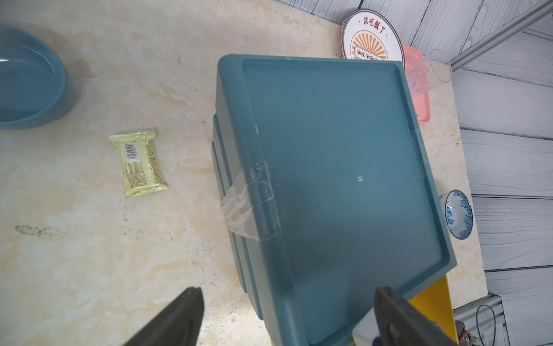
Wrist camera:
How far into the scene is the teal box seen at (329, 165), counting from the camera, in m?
0.153
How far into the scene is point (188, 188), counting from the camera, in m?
0.312
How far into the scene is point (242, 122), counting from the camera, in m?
0.126
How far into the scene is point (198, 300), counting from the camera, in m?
0.089
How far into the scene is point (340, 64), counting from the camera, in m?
0.170
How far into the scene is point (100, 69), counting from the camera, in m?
0.291
